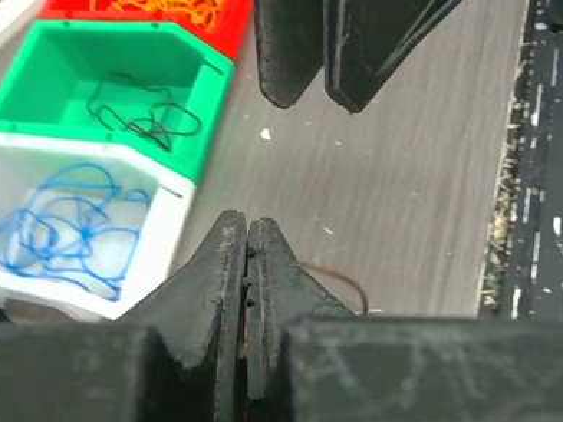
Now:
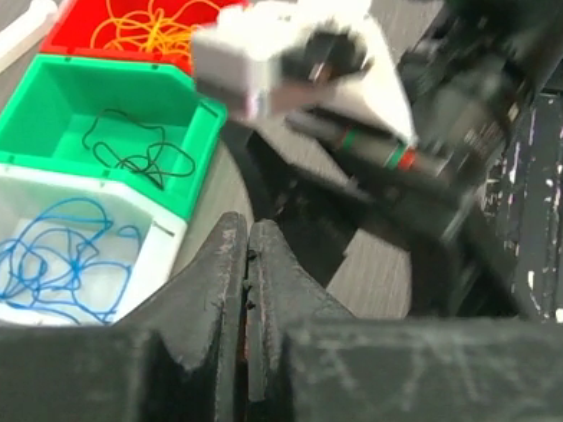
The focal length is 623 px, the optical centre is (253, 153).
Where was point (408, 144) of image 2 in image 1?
moved
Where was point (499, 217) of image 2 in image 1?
[521, 163]
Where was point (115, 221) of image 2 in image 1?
[122, 186]
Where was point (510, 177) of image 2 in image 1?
[532, 121]
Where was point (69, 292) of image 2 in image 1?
[79, 259]
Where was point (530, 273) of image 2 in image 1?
[556, 219]
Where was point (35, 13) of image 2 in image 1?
out of view
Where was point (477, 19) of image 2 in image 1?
moved
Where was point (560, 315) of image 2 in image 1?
out of view
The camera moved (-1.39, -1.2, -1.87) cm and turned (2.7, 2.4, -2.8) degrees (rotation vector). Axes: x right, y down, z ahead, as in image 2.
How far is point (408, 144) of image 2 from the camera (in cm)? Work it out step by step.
Match in image 1: it moved, so can't triangulate
Depth by eye ~ 22.0 cm
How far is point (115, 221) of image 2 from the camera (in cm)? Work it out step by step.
Match in image 1: (122, 186)
Lens distortion: small
With the camera's turn undone = (122, 186) rotated by (-2.7, -2.4, 2.8) degrees = (92, 209)
Shift in x = 92 - 115 = -23 px
Pixels from centre = 92 - 253 = -161 px
Depth = (focal length * move right - pixels from centre * move ahead) / shift = (623 * (-1.39) - (-161) * (-1.87)) / (-23) = (-865.97 - 301.07) / (-23) = -1167.04 / (-23) = 50.7 cm
